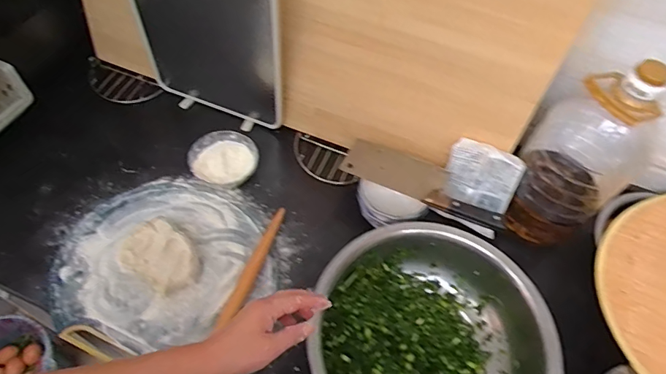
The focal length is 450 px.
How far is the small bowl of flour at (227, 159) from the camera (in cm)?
84.8
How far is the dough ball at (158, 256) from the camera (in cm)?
72.8
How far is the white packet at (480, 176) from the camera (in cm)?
79.2
